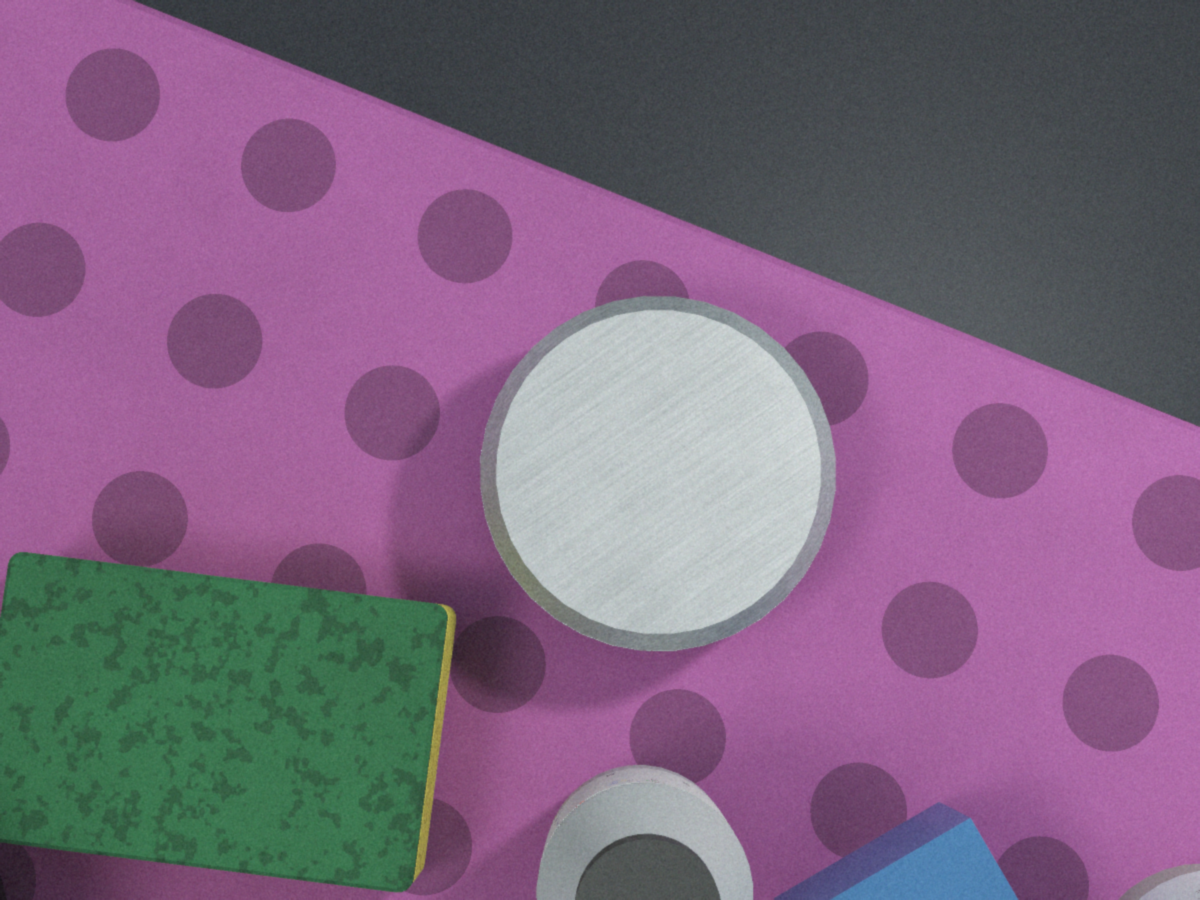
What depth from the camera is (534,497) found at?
54.4 cm

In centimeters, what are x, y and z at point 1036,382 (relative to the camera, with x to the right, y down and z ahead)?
(11.0, -1.7, 58.1)

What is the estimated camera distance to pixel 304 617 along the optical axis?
1.764ft

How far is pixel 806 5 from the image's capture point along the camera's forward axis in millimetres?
1395

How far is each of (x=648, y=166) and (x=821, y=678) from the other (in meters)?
0.84

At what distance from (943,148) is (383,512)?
2.866 feet

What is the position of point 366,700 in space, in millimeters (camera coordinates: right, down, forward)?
(-54, 58, 536)

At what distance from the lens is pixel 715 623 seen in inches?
21.31

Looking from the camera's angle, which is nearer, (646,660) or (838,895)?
(838,895)

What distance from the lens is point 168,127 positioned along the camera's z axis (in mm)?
586

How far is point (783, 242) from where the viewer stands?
138.3cm

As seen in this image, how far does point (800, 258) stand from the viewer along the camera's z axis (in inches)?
54.44

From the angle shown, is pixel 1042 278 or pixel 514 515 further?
pixel 1042 278

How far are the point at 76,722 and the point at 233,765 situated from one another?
38 mm

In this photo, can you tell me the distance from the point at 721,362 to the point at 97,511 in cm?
16.3

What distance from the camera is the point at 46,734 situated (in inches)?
21.08
